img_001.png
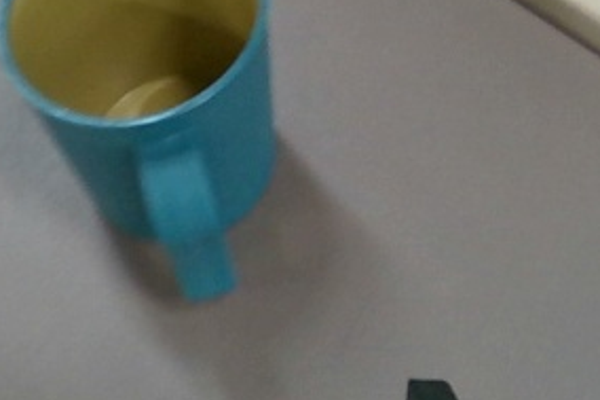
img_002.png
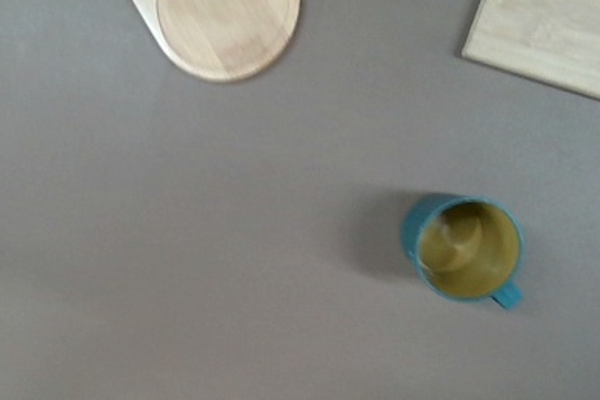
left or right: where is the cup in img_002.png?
right
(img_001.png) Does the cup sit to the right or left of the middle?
left
